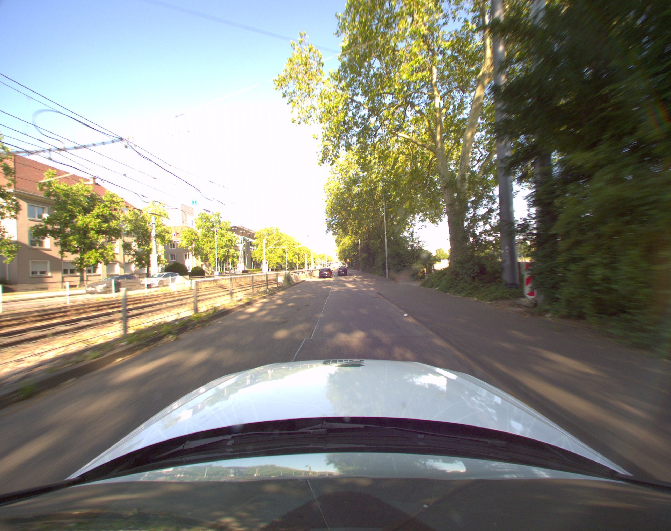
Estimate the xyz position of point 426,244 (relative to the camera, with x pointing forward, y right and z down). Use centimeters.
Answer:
(2000, 685, -149)

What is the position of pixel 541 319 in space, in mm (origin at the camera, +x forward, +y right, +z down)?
(5760, 4630, 1262)

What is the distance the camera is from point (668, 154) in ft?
12.1

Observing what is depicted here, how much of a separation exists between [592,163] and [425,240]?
18.4m

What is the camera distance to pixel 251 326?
6616mm

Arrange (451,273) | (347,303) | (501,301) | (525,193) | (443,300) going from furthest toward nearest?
(451,273), (347,303), (443,300), (501,301), (525,193)

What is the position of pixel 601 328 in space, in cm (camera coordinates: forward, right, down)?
(398, 415, 101)

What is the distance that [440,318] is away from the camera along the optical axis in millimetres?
6602

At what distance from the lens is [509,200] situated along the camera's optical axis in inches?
355

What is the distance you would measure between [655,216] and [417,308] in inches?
227

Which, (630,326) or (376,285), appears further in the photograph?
(376,285)

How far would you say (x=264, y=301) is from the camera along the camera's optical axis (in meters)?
11.6

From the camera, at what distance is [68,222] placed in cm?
3146

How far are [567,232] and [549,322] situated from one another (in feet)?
6.40

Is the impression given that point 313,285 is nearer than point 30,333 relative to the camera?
No

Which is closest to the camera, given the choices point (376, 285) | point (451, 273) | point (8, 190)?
point (451, 273)

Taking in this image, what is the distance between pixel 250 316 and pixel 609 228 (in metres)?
8.67

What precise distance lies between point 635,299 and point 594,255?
31.4 inches

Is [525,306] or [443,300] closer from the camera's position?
[525,306]

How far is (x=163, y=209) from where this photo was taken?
43.5m

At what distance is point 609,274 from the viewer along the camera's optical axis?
151 inches

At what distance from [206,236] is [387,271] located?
51.3 meters

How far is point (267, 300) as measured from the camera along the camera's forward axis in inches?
475
